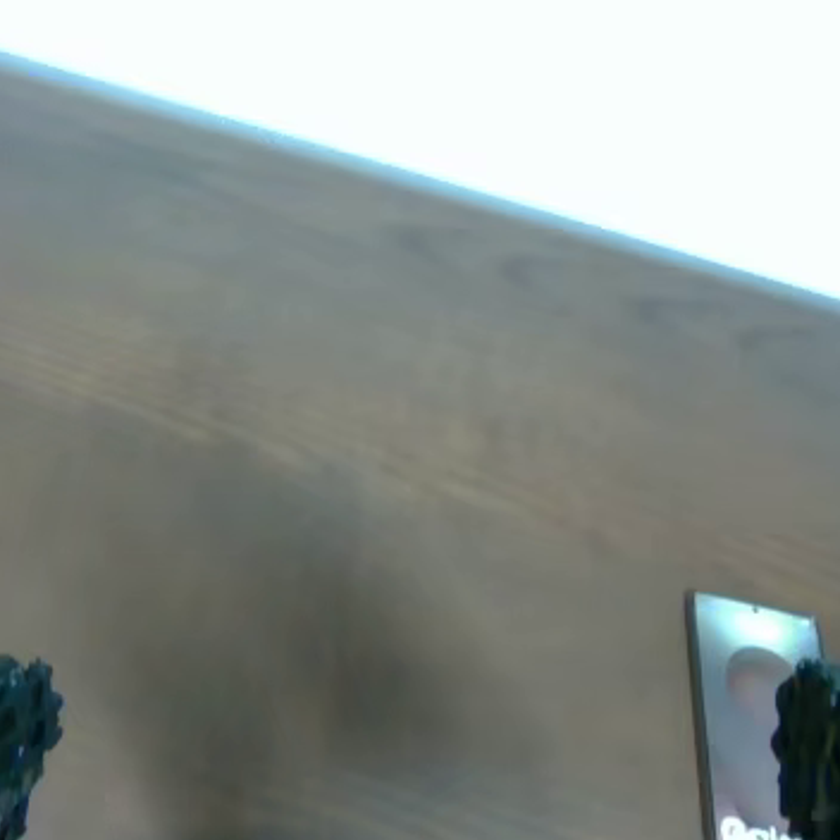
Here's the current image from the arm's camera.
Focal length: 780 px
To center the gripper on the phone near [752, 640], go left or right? For the phone near [752, 640], it's right.
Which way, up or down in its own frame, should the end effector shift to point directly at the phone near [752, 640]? It's down in the gripper's frame.
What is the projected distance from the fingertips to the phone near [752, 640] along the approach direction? About 261 mm, forward only.
